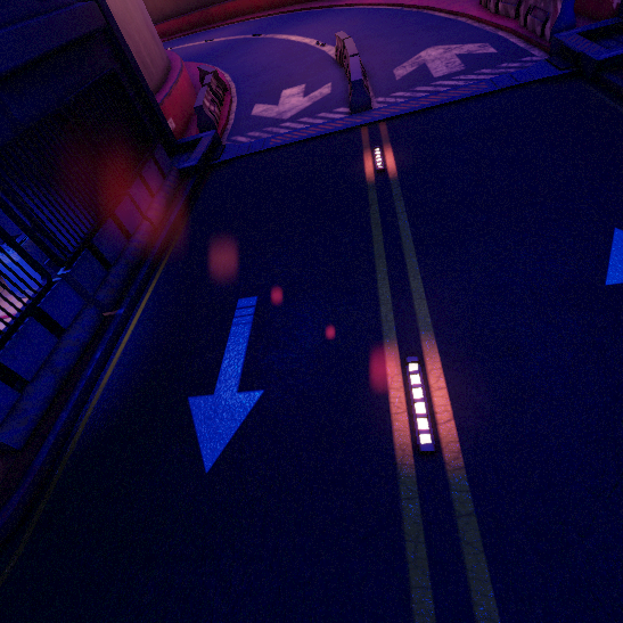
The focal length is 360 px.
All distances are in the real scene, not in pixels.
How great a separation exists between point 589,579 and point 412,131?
29.3ft

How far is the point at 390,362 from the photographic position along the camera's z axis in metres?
4.67

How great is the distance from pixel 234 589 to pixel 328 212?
20.6ft

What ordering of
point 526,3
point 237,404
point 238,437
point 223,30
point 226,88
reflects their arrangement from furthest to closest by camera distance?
point 223,30 → point 226,88 → point 526,3 → point 237,404 → point 238,437

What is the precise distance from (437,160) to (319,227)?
9.85 feet

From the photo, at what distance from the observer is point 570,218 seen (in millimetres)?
5612

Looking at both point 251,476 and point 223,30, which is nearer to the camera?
point 251,476

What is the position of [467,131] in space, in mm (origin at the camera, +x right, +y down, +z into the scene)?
(3491, -4034, 8282)

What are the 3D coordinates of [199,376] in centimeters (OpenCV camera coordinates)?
(-165, 96, 534)

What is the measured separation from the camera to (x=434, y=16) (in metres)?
16.0

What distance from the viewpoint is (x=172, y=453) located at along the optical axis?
4.57m

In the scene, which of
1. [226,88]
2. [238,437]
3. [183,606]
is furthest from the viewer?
[226,88]

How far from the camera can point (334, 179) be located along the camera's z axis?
8380mm

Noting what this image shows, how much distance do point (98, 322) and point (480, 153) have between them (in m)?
8.11

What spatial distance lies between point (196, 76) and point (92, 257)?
18260 millimetres

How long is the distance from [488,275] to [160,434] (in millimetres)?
5057

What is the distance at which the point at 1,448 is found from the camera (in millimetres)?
4976

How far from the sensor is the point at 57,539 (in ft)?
13.7

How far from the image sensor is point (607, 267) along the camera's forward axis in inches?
190

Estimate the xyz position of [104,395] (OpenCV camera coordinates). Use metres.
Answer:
(-3.21, 1.30, 5.57)

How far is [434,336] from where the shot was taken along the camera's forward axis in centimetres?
477

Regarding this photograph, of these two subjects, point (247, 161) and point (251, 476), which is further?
point (247, 161)
